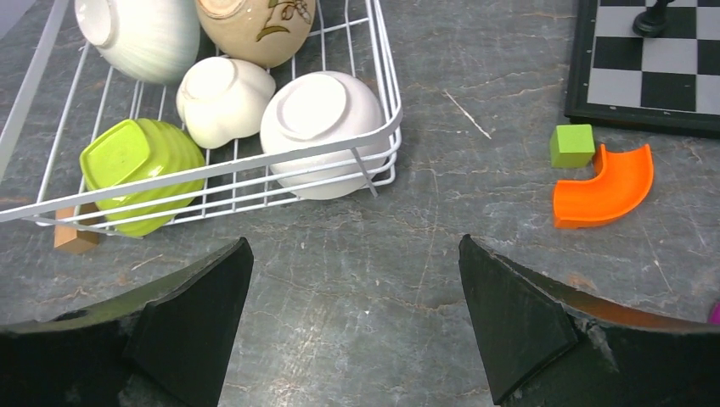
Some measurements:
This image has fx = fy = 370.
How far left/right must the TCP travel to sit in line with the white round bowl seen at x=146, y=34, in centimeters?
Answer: 18.9 centimeters left
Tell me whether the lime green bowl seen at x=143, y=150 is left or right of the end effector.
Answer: Left
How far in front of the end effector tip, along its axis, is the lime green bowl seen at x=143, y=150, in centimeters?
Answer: 14.4 centimeters
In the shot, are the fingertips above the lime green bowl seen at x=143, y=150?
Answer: No
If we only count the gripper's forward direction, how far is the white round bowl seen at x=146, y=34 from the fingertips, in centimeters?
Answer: 24.4 centimeters
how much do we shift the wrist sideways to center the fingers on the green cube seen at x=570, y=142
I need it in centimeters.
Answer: 16.2 centimeters right
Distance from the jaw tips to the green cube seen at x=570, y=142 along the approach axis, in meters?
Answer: 0.129 meters
